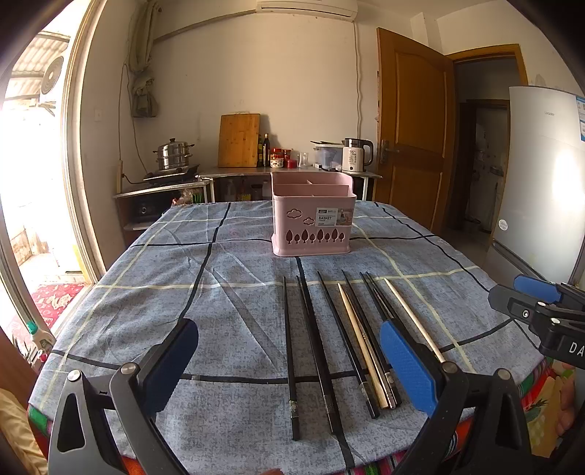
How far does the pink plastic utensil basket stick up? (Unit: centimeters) 12.4
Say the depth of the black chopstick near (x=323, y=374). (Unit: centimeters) 19.5
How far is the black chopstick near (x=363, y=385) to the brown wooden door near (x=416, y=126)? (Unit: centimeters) 181.6
